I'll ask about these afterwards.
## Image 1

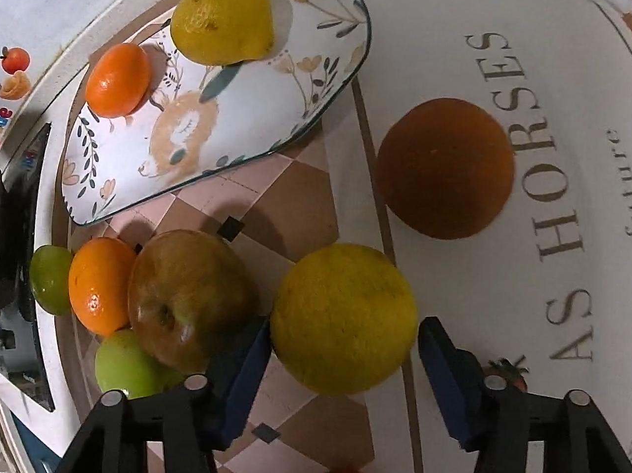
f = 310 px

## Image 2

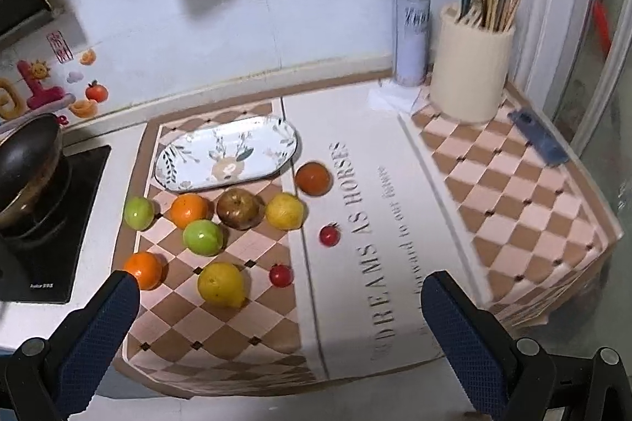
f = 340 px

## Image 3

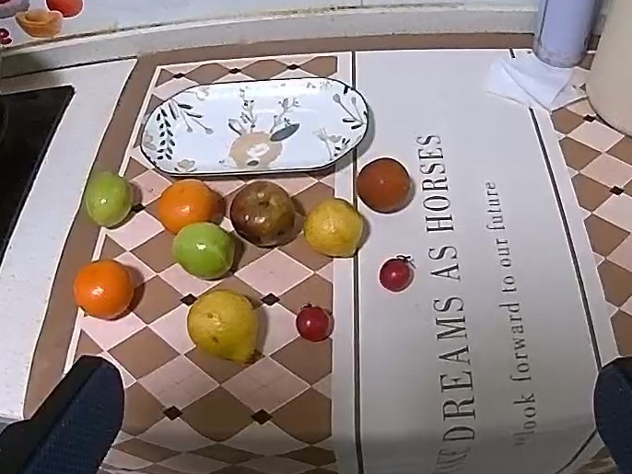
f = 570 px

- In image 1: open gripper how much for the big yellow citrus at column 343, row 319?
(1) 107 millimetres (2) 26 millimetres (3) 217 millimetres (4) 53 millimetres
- (4) 53 millimetres
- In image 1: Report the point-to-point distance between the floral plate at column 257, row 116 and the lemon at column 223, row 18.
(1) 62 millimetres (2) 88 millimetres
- (1) 62 millimetres
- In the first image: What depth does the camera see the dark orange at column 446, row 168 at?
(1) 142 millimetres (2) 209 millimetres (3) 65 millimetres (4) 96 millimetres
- (4) 96 millimetres
